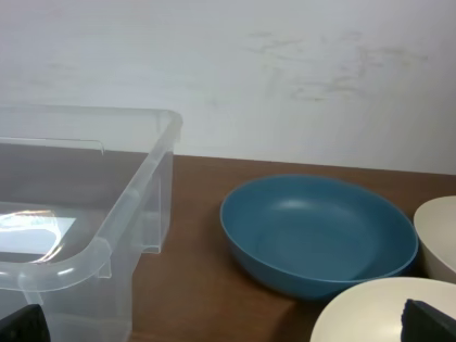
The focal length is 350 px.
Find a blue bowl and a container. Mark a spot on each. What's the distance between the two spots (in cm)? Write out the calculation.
Blue bowl: pixel (321, 238), depth ≈ 41.6 cm
Container: pixel (22, 189), depth ≈ 45.5 cm
Difference across the image ≈ 38.1 cm
Depth difference = 45.5 − 41.6 = 3.9 cm
Straight-line distance = √(difference across the image² + depth difference²) = √(38.1² + 3.9²) = 38.3 cm
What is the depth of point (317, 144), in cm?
59.6
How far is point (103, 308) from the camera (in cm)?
22.0
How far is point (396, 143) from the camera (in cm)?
57.5
